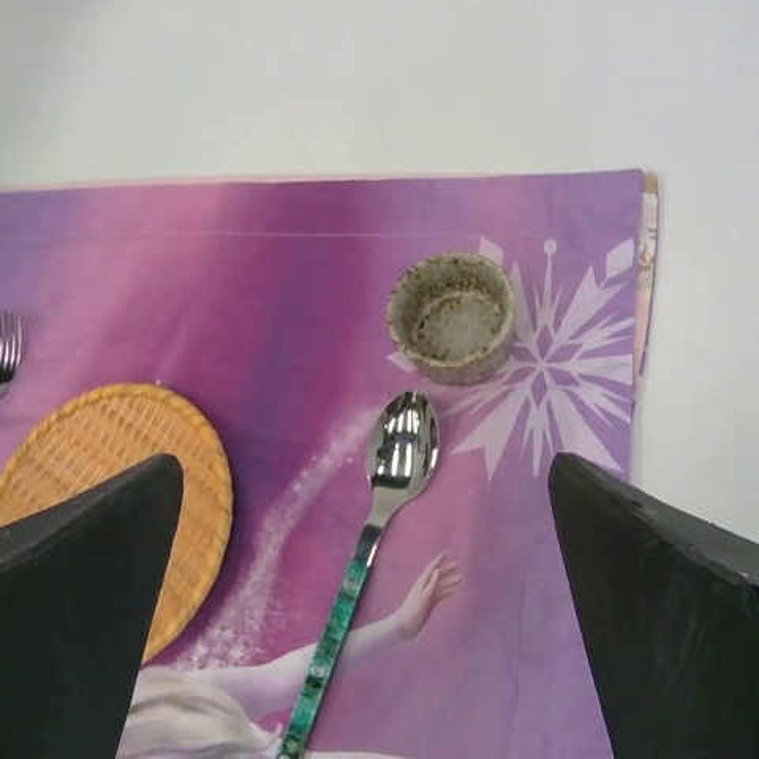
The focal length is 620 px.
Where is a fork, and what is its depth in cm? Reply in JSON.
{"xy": [8, 323], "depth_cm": 48.3}
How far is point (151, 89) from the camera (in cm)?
54.9
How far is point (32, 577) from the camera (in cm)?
8.6
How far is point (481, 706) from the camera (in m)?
0.297
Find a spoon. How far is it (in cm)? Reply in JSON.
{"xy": [402, 457], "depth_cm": 33.5}
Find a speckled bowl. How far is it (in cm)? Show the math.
Pixel: (451, 309)
Edge pixels: (451, 253), (451, 385)
Apparent span = 385 − 253 = 132 px
Physical span ≈ 7.5 cm
Distance = focal length × physical span ÷ apparent span = 620 × 7.5 ÷ 132 = 35.2 cm
